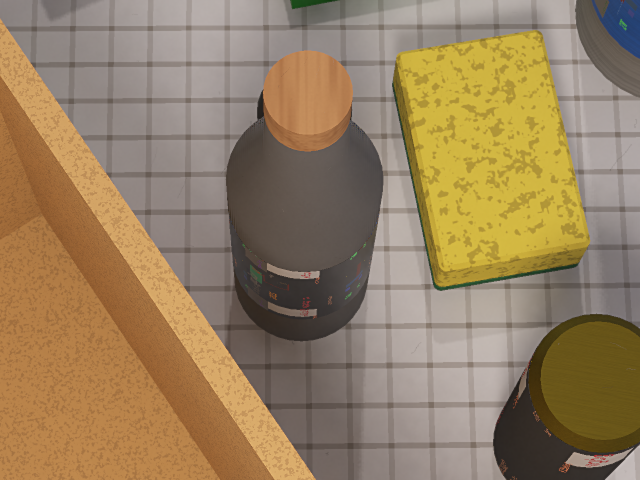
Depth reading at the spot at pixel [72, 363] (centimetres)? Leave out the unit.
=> 84.9
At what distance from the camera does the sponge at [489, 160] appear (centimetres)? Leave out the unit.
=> 84.5
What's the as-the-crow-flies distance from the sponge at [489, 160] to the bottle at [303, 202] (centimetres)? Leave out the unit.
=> 16.8
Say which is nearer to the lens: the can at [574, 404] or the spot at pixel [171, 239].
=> can at [574, 404]
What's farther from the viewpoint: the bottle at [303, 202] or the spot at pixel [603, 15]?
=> spot at pixel [603, 15]
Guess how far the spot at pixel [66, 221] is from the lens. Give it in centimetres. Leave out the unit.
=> 76.6
